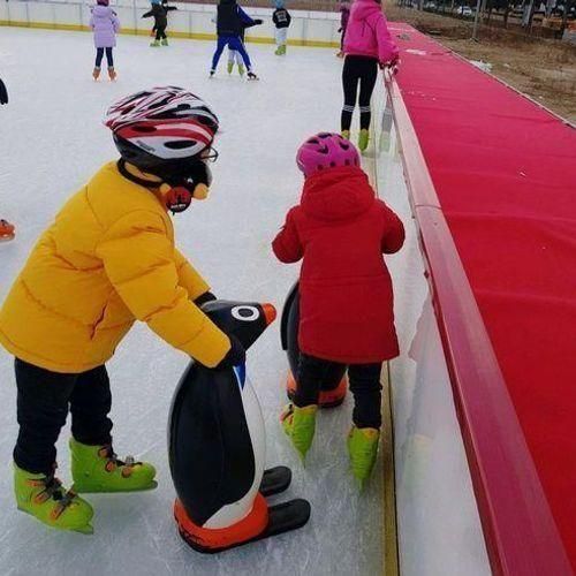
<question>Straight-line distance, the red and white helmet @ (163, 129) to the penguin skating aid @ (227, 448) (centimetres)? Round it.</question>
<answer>77 cm</answer>
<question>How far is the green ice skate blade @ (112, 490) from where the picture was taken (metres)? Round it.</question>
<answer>2.57 m</answer>
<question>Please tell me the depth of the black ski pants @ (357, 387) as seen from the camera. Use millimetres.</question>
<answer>2620 mm</answer>
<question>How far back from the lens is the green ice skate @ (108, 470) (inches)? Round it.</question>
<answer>100 in</answer>
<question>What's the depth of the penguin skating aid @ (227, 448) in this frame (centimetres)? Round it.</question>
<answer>230 cm</answer>
